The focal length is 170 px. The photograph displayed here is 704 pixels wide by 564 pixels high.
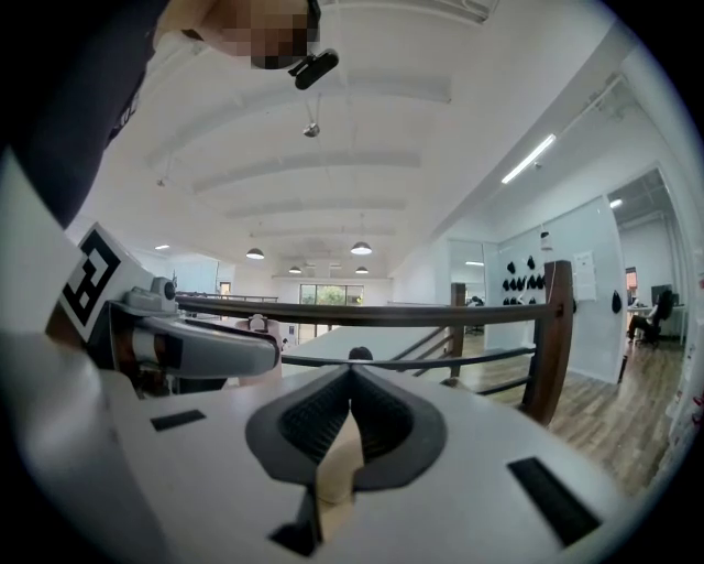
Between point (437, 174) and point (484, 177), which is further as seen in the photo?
point (437, 174)

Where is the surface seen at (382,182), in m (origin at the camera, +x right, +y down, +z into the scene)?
(0.660, -2.423, 3.538)

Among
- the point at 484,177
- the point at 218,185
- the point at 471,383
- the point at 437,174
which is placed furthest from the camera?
the point at 218,185

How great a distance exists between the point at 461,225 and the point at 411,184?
150.6 centimetres

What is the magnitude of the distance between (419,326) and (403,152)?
349.1 cm

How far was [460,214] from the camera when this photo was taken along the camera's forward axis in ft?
6.293

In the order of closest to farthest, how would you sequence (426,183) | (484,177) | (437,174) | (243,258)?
(484,177), (437,174), (426,183), (243,258)

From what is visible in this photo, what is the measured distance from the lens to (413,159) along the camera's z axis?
280.7cm

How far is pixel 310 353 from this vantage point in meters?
2.236

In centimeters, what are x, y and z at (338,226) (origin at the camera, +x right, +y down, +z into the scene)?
(-57.1, -205.4, 565.3)

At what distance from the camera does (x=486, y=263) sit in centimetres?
322.2

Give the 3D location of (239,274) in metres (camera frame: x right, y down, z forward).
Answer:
(-4.474, -0.375, 5.681)

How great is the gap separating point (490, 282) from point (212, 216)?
8334 mm

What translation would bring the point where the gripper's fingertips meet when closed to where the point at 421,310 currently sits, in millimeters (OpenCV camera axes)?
(273, 48, 516)

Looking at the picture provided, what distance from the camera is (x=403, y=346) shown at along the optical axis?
2.134 m

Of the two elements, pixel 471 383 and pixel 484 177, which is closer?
pixel 484 177

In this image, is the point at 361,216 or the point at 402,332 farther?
the point at 361,216

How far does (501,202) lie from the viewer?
2787 mm

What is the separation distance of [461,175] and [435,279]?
200.5cm

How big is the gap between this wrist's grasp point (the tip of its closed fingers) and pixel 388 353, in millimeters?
2272

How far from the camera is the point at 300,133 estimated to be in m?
2.258

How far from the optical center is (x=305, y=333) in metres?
8.355

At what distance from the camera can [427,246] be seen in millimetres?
3506

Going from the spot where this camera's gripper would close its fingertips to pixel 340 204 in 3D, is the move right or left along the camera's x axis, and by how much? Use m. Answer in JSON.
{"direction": "left", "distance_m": 0.393}

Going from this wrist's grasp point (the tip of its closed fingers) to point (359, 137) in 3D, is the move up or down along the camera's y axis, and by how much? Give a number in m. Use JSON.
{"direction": "up", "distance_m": 2.669}

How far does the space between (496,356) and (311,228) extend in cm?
603.1

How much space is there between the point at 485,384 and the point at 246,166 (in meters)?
5.906
